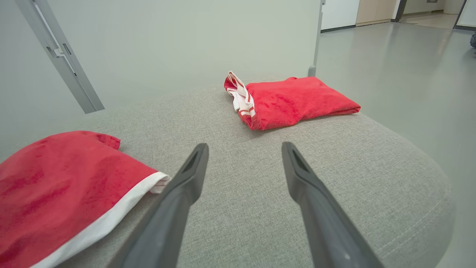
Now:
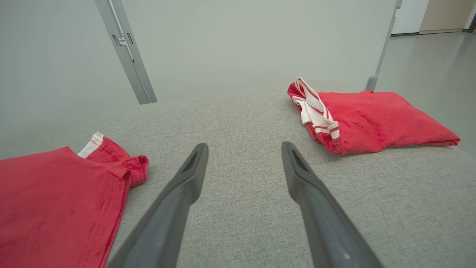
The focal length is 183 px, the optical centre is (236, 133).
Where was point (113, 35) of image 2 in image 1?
[47, 47]
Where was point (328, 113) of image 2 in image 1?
[250, 97]
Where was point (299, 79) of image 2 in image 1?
[230, 73]
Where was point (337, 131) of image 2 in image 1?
[253, 110]
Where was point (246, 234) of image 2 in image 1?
hidden
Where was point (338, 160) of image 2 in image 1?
[261, 136]
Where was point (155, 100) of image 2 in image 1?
[102, 108]
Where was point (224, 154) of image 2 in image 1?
[163, 145]
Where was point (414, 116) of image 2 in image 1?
[323, 92]
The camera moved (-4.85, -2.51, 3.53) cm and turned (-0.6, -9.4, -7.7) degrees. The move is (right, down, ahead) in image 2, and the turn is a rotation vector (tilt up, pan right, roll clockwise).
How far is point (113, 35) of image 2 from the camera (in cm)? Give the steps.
Same point in image 1: (47, 47)
Lens distortion: too large to triangulate
Depth ≈ 59.7 cm
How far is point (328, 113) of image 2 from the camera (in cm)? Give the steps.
Same point in image 1: (250, 97)
Lens distortion: small
Corrected for the turn = (250, 97) rotated by (0.6, 9.4, 7.7) degrees = (286, 98)
Parallax in x = 286 − 328 = -42 px
Pixels from centre = 286 − 236 = 50 px
Depth = (focal length × move right − pixels from centre × move ahead) ÷ parallax = (183 × (-4.85) − 50 × 3.53) ÷ (-42) = (-887.55 − 176.5) ÷ (-42) = -1064.05 ÷ (-42) = 25.3 cm
